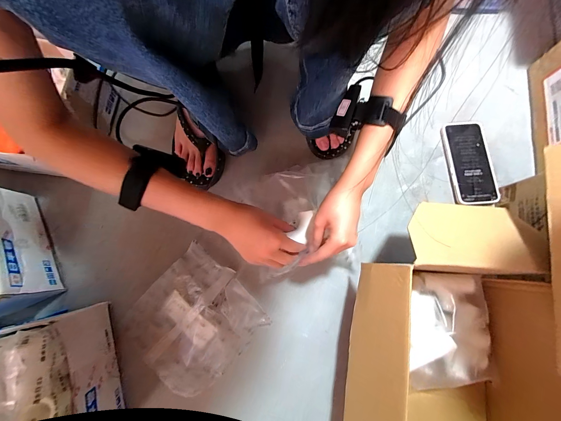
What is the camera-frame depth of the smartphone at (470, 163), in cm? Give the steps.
Edge pixels: (460, 122), (478, 205)
True size across the view ≈ 16.3 cm
Size in the image = √((478 − 460)² + (205 − 122)²) = 85 px
Focal length ≈ 250 px
Distance = focal length × true size ÷ size in the image = 250 × 16.3 ÷ 85 = 47.9 cm
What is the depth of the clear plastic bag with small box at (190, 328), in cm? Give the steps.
Edge pixels: (237, 272), (148, 366)
True size across the view ≈ 22.0 cm
Size in the image = √((237 − 148)² + (366 − 272)²) = 129 px
Distance = focal length × true size ÷ size in the image = 250 × 22.0 ÷ 129 = 42.6 cm
